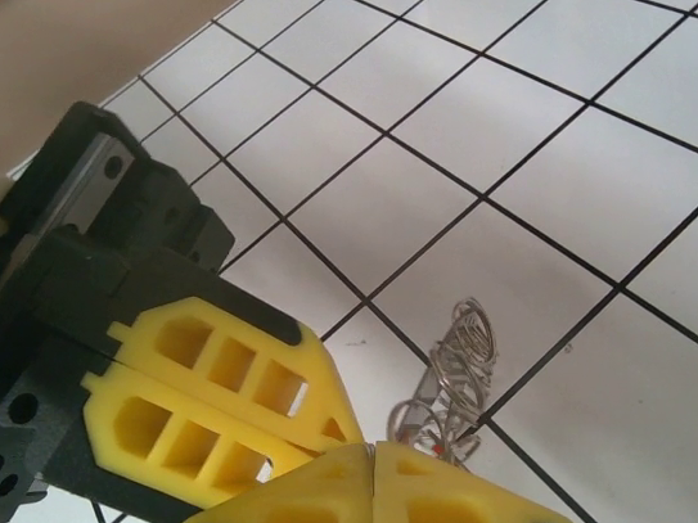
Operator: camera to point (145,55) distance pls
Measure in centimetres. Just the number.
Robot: 57.5
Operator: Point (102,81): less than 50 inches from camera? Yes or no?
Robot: yes
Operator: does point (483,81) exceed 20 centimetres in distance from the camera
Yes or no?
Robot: yes
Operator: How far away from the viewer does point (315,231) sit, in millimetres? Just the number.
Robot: 354
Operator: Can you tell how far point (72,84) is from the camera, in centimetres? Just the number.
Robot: 58.7
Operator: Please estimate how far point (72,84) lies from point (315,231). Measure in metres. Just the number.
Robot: 0.412
